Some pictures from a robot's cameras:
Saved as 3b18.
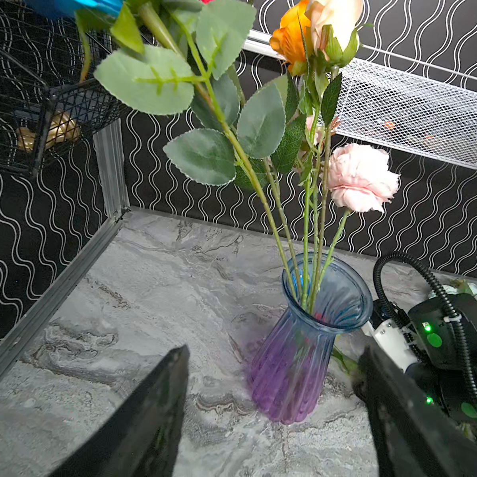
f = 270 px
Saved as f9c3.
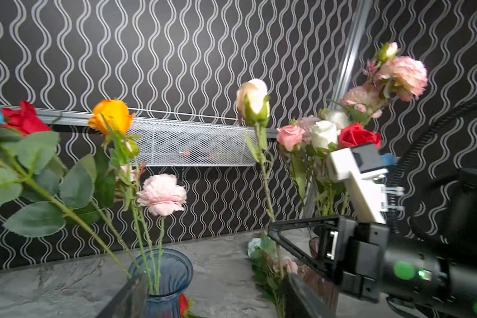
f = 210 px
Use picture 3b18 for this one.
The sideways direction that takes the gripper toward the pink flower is right.
